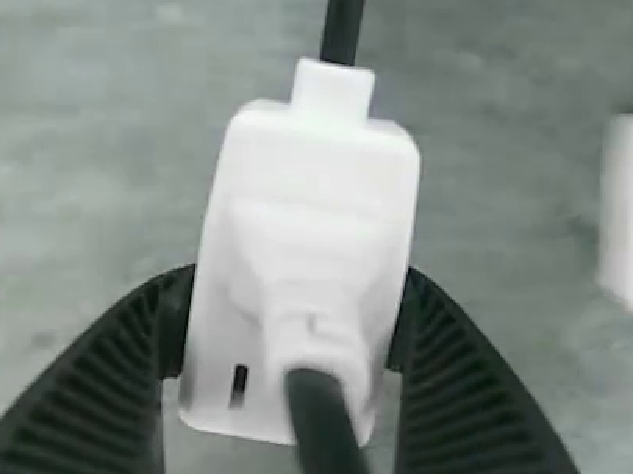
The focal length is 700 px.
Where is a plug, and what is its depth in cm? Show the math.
Position in the image: (303, 249)
Edge pixels: (201, 236), (405, 271)
Apparent size = √((405 - 201)² + (271 - 236)²) = 207 px
Physical size ≈ 3.5 cm
Distance from the camera = focal length · physical size / apparent size = 700 · 3.5 / 207 = 11.8 cm
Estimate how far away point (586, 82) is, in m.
0.19
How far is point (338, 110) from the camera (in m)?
0.12
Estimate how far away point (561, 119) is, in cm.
19.3
